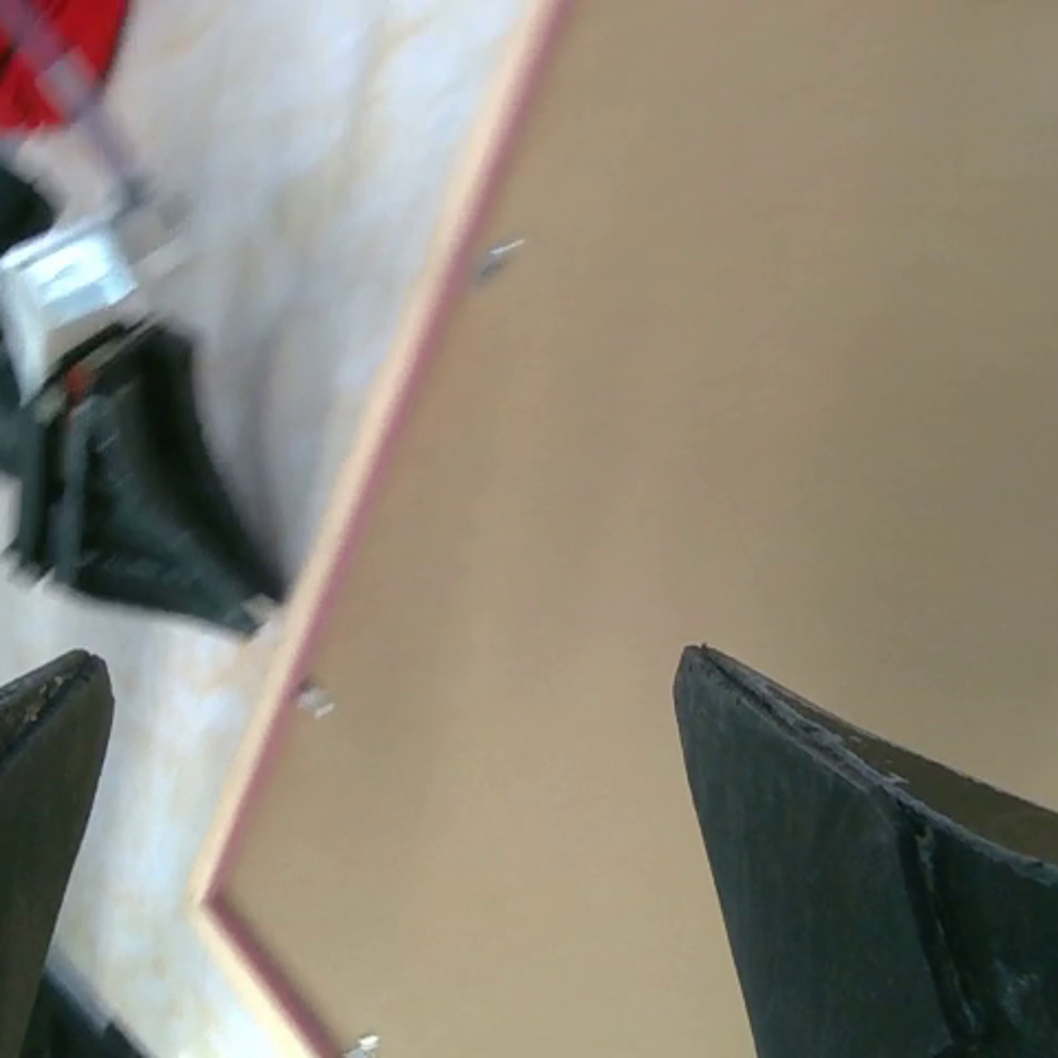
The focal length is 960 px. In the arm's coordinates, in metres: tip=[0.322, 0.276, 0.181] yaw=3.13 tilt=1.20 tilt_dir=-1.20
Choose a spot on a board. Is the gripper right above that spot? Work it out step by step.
Board: at (873, 406)
Where the gripper would land: (797, 683)
Gap right in the image ≈ 0.027 m
Gap up in the image ≈ 0.075 m
Image right, in the arm's axes = (cos(yaw), sin(yaw)) = (cos(3.13), sin(3.13)) = (-1.000, 0.012)
Image up, in the arm's axes = (-sin(yaw), cos(yaw)) = (-0.012, -1.000)
Move = gap right × image right + gap up × image up = 0.027 × (-1.000, 0.012) + 0.075 × (-0.012, -1.000) = (-0.028, -0.075) m
New position = tip + move = (0.322, 0.276) + (-0.028, -0.075) = (0.294, 0.201) m
Length of the move = √((-0.028)² + (-0.075)²) = 0.080 m
Lined up (within 0.02 m)? 0.080 ≥ 0.02, so no
